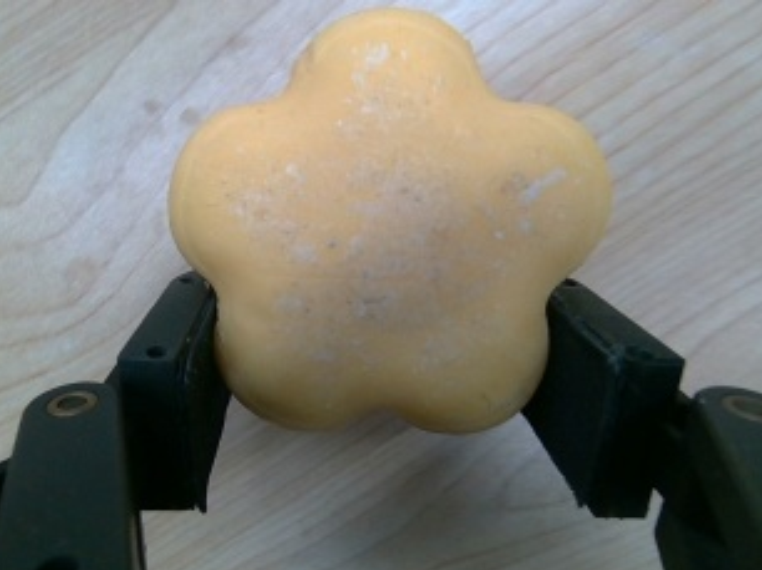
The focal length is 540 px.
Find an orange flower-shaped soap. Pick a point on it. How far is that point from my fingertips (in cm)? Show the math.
Where the fingertips would meet: at (364, 308), depth ~ 11.2 cm
Orange flower-shaped soap: at (392, 197), depth ~ 6.3 cm
Ahead = object depth - fingertip depth = 6.3 - 11.2 = -4.9 cm
Right of the fingertips ~ -0.1 cm
Down from the fingertips ~ -1.4 cm
Distance = sqrt(ahead**2 + right**2 + down**2) = sqrt((-4.9)**2 + (-0.1)**2 + (-1.4)**2) = 5.1 cm
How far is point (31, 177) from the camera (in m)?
0.12
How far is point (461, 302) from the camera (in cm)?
6.6
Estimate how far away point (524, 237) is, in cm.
6.4
